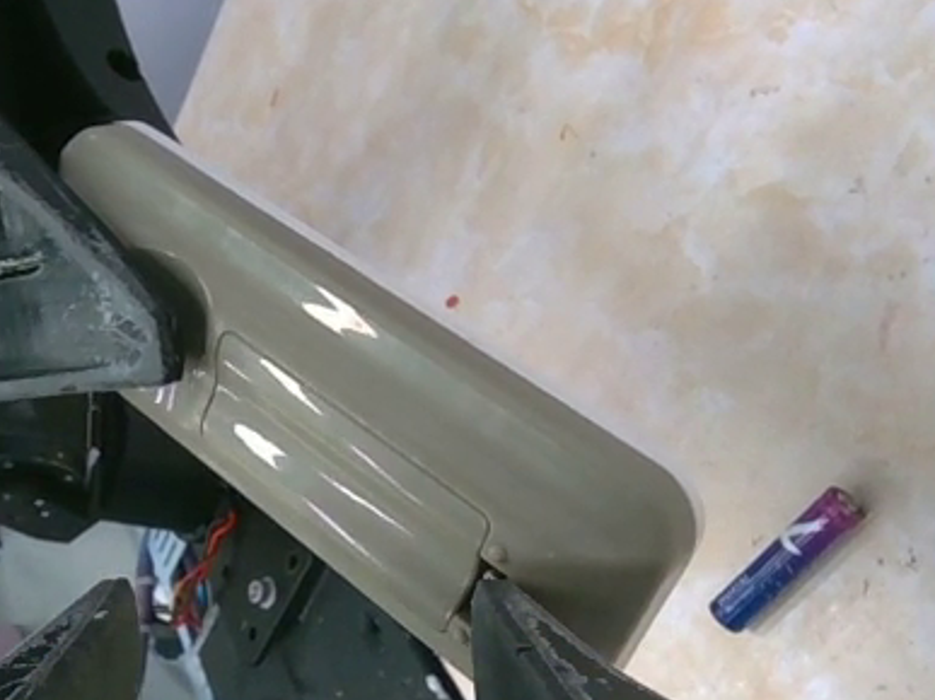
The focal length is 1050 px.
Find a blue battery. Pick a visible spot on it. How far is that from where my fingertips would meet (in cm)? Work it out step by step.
Where the fingertips would meet: pixel (306, 603), depth ≈ 14.9 cm
Blue battery: pixel (834, 512), depth ≈ 23.8 cm
Forward = object depth - fingertip depth = 23.8 - 14.9 = 8.9 cm
Right of the fingertips ≈ 11.9 cm
Down from the fingertips ≈ -0.8 cm
Straight-line distance = √(forward² + right² + down²) = √(8.9² + 11.9² + (-0.8)²) = 14.9 cm
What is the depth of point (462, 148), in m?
0.395
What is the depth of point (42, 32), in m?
0.219
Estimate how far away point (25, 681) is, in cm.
10.2
